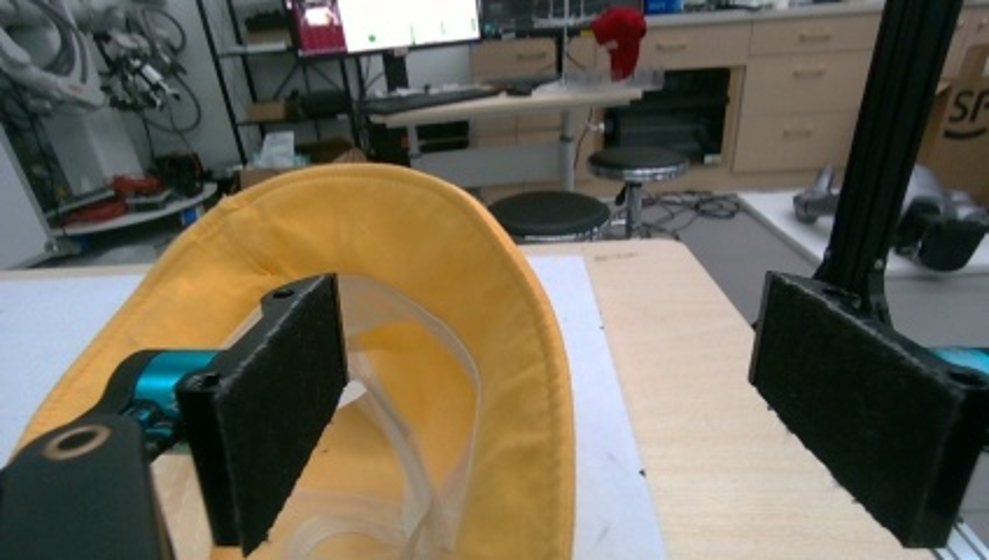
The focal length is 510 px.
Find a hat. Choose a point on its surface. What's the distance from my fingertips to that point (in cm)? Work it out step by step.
Where the fingertips would meet: at (535, 308), depth ~ 11.2 cm
Hat: at (619, 24), depth ~ 145.7 cm
Forward = object depth - fingertip depth = 145.7 - 11.2 = 134.5 cm
Right of the fingertips ~ 35.0 cm
Down from the fingertips ~ -74.1 cm
Total distance = sqrt(forward**2 + right**2 + down**2) = sqrt(134.5**2 + 35.0**2 + (-74.1)**2) = 157.5 cm
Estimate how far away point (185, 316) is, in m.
0.20
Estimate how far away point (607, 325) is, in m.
0.39
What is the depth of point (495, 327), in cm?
13.7
